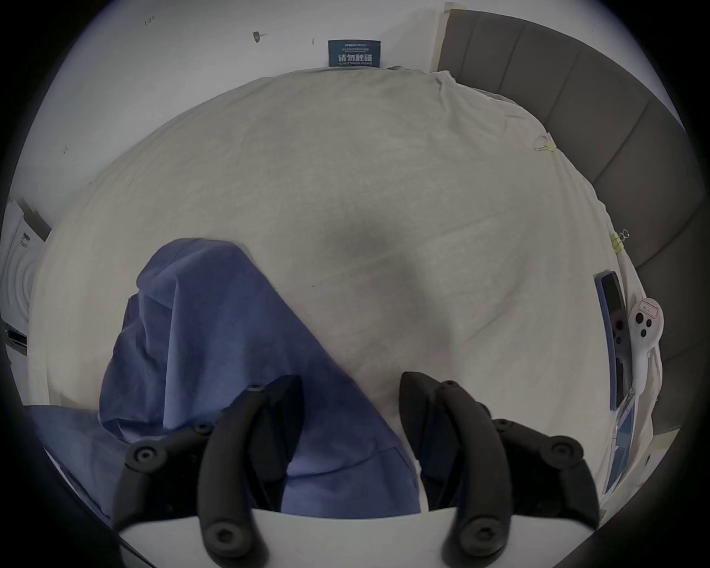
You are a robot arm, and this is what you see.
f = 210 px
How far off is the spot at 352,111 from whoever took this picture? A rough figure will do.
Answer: 218 mm
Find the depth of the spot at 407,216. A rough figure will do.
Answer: 143 mm
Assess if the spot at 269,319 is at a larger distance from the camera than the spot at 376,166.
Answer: No
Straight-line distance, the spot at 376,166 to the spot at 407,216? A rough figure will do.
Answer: 62 mm
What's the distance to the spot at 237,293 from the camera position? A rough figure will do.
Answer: 128 mm
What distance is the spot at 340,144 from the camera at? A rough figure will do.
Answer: 180 mm
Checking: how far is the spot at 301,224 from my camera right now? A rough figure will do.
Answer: 140 mm
